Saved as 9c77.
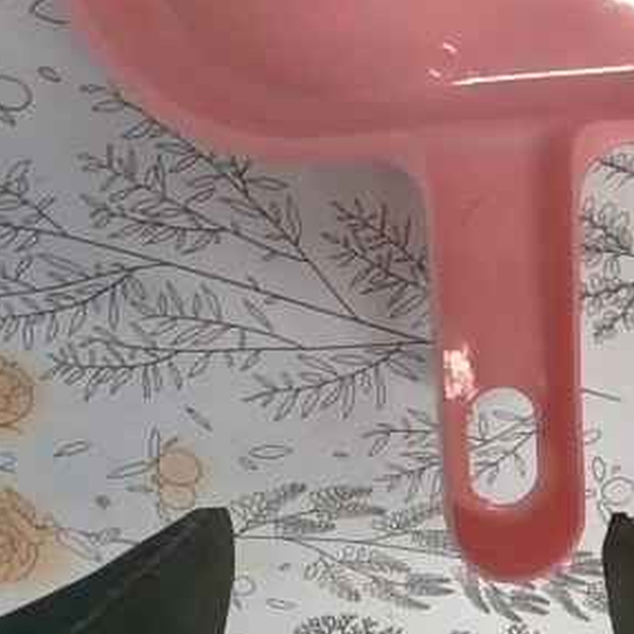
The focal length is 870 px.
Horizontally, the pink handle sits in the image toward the right.
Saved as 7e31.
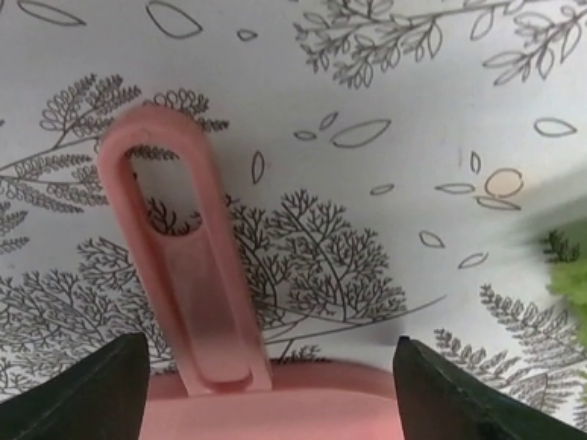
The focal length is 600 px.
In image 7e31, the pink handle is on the left.
